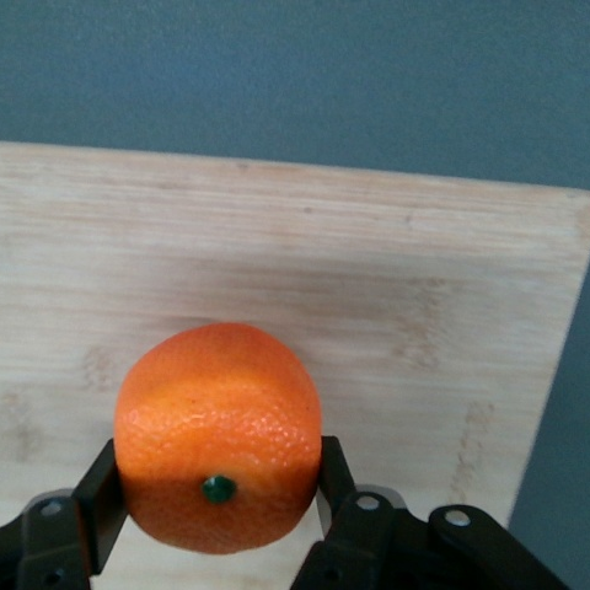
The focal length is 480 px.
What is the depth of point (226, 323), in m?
0.164
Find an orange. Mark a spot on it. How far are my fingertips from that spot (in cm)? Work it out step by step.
Where the fingertips would meet: at (224, 480), depth ≈ 16.4 cm
Orange: at (219, 412), depth ≈ 12.4 cm
Forward = object depth − fingertip depth = 12.4 − 16.4 = -4.0 cm
Right of the fingertips ≈ 0.1 cm
Down from the fingertips ≈ -3.3 cm
Straight-line distance = √(forward² + right² + down²) = √((-4.0)² + 0.1² + (-3.3)²) = 5.2 cm
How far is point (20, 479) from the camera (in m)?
0.205
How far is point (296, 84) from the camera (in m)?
0.166
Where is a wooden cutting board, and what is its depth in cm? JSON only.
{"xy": [22, 269], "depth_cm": 17.5}
